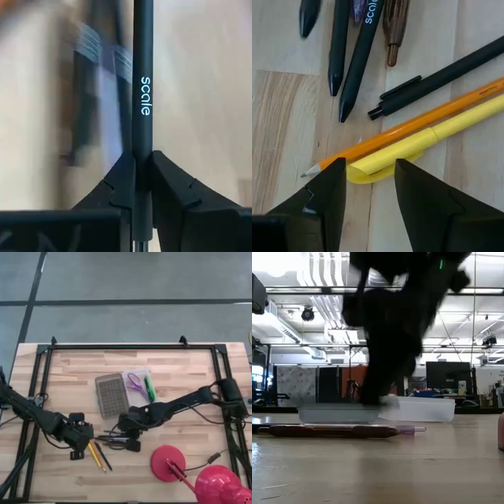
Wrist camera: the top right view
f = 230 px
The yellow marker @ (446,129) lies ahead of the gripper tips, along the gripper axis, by 0.04 m.
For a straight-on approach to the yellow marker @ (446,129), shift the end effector 0.05 m to the right and 0.01 m up.
